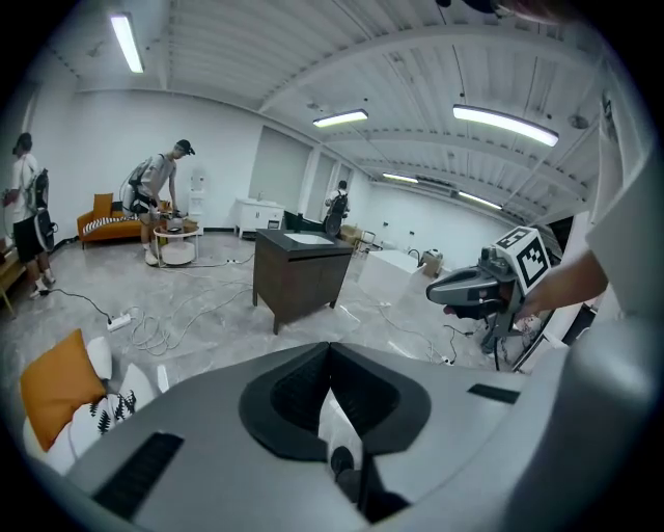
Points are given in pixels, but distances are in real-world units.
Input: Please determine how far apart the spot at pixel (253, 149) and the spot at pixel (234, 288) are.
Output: 3.07 m
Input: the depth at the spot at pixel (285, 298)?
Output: 1.10 m
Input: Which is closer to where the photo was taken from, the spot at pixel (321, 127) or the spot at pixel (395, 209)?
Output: the spot at pixel (321, 127)
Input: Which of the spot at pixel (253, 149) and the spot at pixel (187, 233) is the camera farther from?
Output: the spot at pixel (253, 149)
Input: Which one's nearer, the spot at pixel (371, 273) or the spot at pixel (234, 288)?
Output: the spot at pixel (234, 288)
